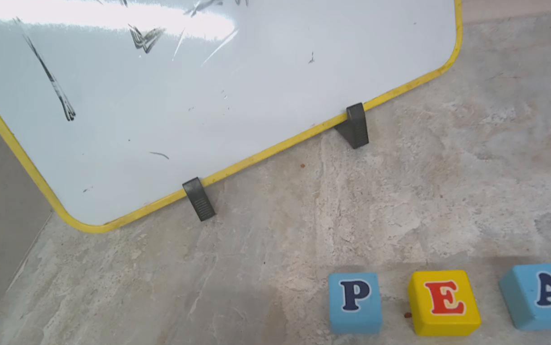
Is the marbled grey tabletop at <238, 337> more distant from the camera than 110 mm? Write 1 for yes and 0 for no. 1
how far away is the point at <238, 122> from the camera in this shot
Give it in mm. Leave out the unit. 236
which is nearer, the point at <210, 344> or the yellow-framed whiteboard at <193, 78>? point at <210, 344>
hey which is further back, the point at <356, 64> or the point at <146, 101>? point at <356, 64>
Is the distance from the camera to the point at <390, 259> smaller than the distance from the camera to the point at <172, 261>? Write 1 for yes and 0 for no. 1
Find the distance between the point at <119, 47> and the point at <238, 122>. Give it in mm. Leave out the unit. 84
